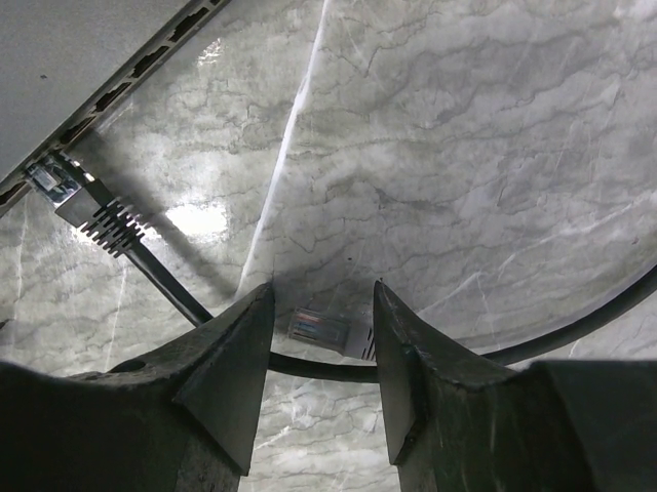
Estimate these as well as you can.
The image puts point (150, 312) at a depth of 0.151 meters.
In this image, point (410, 22) is behind point (24, 92) by roughly 0.023 meters.
For point (102, 36) versus point (133, 376), closer to the camera is point (133, 376).
The estimated depth of point (337, 64) from the camera is 0.123 meters.
Measured in 3D, the distance from point (628, 208) to point (337, 64) is 0.119 meters.
In the real scene, point (102, 36) and point (133, 376) are separated by 0.079 meters, point to point.
The camera sees point (628, 208) at a depth of 0.149 meters.
The distance separating point (150, 312) and point (24, 92) is roughly 0.083 meters.
